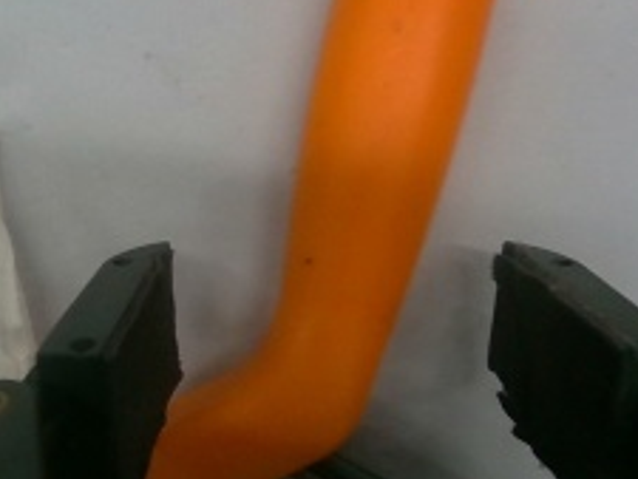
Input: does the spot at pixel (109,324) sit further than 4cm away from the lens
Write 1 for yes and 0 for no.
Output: 1
